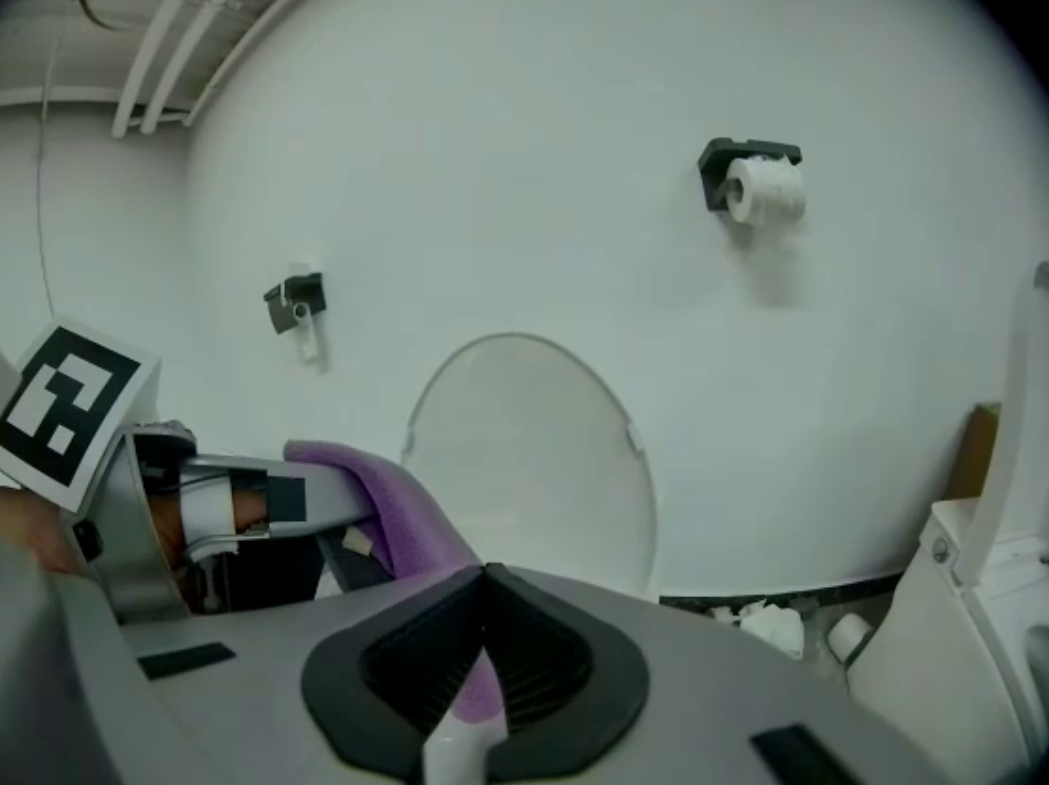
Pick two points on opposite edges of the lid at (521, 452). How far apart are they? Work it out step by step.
Real size: about 31.2 cm
Edge pixels: (408, 428), (653, 481)
Size in pixels = sqrt((653 - 408)^2 + (481 - 428)^2) = 251 px
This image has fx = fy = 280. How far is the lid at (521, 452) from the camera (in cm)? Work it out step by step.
Depth = focal length * real size / size in pixels = 280 * 31.2 / 251 = 34.8 cm
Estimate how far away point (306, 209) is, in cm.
63.1
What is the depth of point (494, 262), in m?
0.527
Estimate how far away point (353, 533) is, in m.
0.135
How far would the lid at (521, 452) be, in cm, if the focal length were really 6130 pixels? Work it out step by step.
Depth = focal length * real size / size in pixels = 6130 * 31.2 / 251 = 762.0 cm
